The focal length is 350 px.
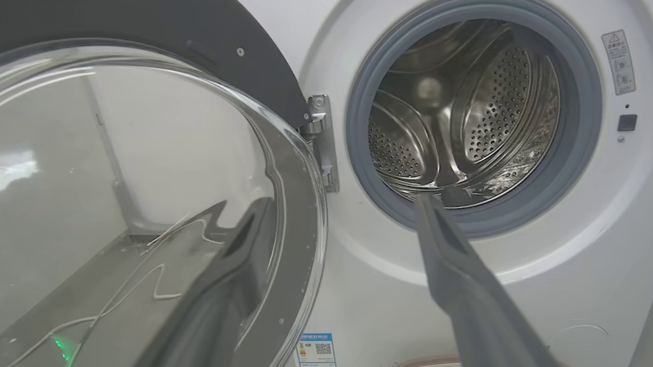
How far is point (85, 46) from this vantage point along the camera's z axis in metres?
0.24

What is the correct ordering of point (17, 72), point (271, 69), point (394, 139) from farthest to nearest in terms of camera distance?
point (394, 139) > point (271, 69) > point (17, 72)

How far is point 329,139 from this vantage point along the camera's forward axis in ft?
1.61

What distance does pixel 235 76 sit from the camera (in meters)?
0.33

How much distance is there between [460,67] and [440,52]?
5.6 cm

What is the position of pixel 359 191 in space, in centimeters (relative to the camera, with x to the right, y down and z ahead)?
(4.8, 1.2, 51.7)

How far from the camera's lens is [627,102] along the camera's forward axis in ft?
1.35

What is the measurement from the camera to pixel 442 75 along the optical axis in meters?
0.78

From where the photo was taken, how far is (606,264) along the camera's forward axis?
19.15 inches

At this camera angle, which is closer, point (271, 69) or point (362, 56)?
point (271, 69)

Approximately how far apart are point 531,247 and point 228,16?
512 mm

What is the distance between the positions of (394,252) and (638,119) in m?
0.39

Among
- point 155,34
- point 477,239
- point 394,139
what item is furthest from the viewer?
point 394,139

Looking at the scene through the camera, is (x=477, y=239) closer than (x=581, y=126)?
No

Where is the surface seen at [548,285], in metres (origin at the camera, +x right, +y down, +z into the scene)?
(0.347, 0.162, 0.514)

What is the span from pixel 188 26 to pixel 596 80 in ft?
1.55

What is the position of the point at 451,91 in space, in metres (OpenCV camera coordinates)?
(0.290, -0.216, 0.788)

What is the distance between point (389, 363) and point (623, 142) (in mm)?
519

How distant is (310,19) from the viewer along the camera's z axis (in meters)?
0.42

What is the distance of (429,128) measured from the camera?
836mm

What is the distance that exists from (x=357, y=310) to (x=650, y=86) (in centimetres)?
52.9

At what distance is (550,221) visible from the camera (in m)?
0.49
